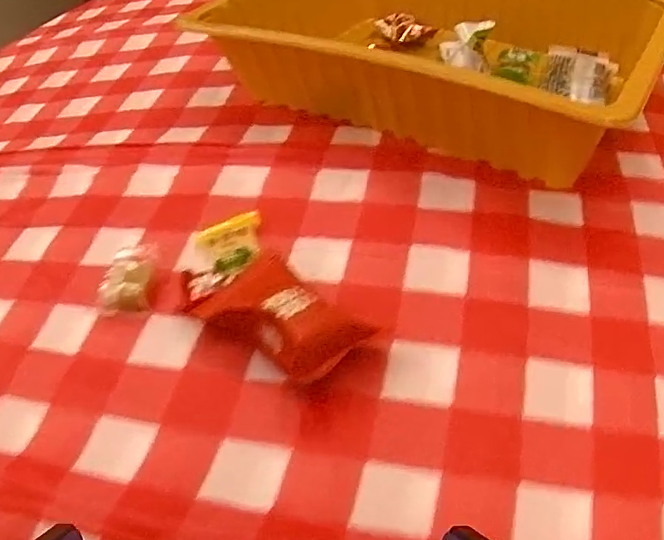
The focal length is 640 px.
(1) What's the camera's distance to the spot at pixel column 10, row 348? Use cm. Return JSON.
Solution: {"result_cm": 27.7}
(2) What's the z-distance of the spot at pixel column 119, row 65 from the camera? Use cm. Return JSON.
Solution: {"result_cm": 50.2}
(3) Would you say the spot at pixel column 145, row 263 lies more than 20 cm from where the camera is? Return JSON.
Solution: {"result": true}
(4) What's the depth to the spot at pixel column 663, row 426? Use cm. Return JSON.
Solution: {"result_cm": 21.7}
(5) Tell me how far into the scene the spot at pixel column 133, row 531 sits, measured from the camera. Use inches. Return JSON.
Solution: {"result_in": 8.0}
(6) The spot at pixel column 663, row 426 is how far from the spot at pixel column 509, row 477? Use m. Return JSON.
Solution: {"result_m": 0.068}
